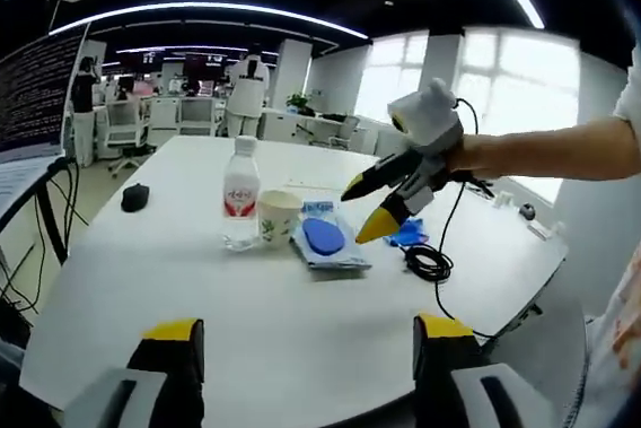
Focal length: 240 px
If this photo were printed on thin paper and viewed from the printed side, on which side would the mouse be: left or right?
Left

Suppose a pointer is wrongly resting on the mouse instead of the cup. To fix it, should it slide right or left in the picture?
Right

